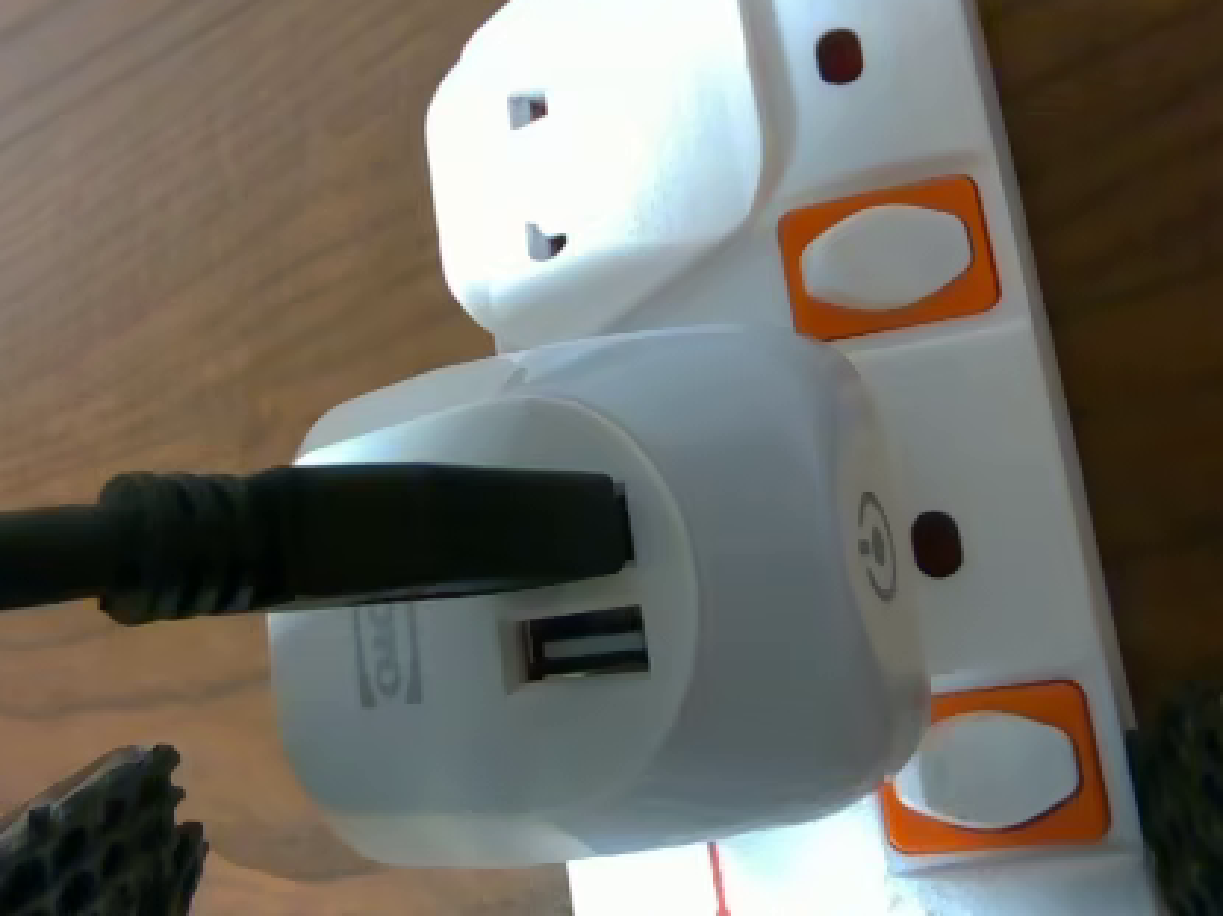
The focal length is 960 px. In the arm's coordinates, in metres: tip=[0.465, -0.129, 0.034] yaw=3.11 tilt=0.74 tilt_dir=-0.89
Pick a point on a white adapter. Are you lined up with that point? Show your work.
White adapter: at (661, 705)
Spot straight below the gripper: (614, 803)
Gap right in the image ≈ 0.014 m
Gap up in the image ≈ 0.012 m
Image right, in the arm's axes = (cos(yaw), sin(yaw)) = (cos(3.11), sin(3.11)) = (-1.000, 0.032)
Image up, in the arm's axes = (-sin(yaw), cos(yaw)) = (-0.032, -1.000)
Move = gap right · image right + gap up · image up = 0.014 · (-1.000, 0.032) + 0.012 · (-0.032, -1.000) = (-0.014, -0.012) m
Goal = tip + move = (0.465, -0.129) + (-0.014, -0.012) = (0.451, -0.141) m
Distance to move = √((-0.014)² + (-0.012)²) = 0.018 m
Lined up (within 0.02 m)? 0.018 < 0.02, so yes
